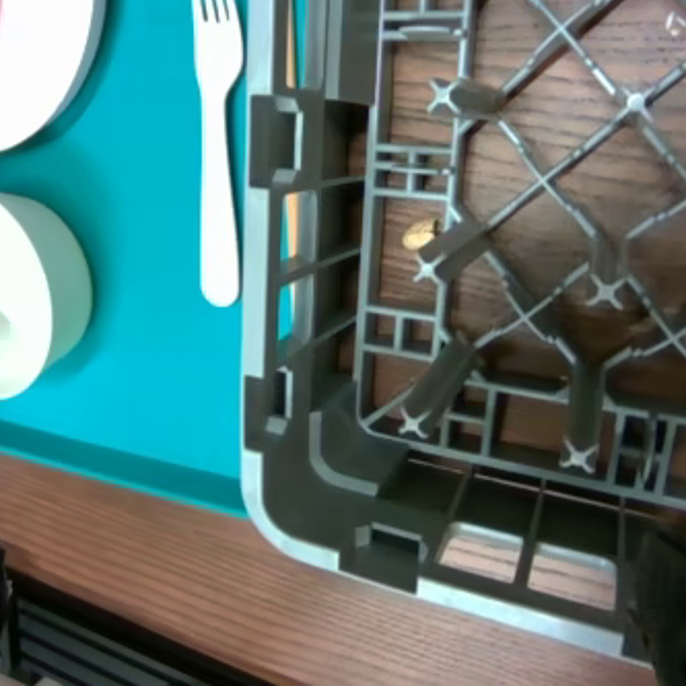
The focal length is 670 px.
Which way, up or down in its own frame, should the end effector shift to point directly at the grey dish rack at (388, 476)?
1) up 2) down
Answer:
2) down
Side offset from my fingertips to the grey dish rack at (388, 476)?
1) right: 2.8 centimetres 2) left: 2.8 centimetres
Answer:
1) right: 2.8 centimetres
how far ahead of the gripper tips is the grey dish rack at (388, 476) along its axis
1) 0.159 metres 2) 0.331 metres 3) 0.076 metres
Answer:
1) 0.159 metres
